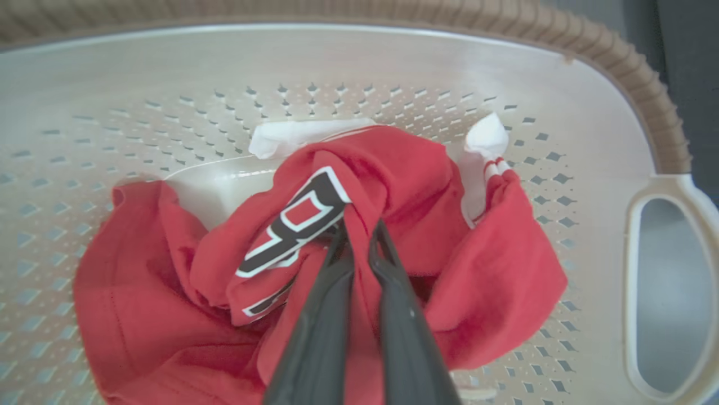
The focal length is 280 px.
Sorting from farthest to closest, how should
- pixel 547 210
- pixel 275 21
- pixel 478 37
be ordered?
pixel 547 210
pixel 478 37
pixel 275 21

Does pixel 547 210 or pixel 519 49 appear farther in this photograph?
pixel 547 210

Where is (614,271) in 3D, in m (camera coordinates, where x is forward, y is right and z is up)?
(0.137, 0.135, -0.036)

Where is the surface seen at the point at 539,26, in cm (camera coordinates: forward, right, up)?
(11.5, 7.7, 7.5)

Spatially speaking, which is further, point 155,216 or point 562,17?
point 155,216

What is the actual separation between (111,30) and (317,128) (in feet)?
0.377

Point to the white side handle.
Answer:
(697, 213)

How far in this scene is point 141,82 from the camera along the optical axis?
11.4cm

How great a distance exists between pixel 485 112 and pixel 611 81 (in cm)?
6.2

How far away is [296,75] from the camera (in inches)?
5.38

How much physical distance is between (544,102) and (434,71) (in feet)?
0.202

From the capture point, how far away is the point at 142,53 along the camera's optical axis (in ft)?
0.331

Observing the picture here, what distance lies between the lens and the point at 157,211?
0.186 m

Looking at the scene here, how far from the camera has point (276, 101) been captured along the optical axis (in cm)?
15.6

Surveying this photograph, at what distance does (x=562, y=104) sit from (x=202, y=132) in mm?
204

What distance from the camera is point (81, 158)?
135 millimetres

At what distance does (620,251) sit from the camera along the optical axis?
0.134 meters

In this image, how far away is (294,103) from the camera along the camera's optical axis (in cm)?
16.2
